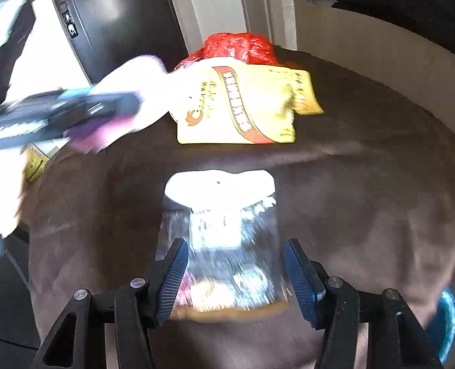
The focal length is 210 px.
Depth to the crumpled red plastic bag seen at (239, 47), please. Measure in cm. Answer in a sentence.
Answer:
From the viewpoint of this photo, the crumpled red plastic bag seen at (239, 47) is 23.7 centimetres away.
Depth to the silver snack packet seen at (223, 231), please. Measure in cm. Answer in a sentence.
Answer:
From the viewpoint of this photo, the silver snack packet seen at (223, 231) is 15.3 centimetres away.
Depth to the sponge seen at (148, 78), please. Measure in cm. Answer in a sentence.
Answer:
From the viewpoint of this photo, the sponge seen at (148, 78) is 13.9 centimetres away.
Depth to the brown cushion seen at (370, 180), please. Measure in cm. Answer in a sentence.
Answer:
From the viewpoint of this photo, the brown cushion seen at (370, 180) is 15.0 centimetres away.
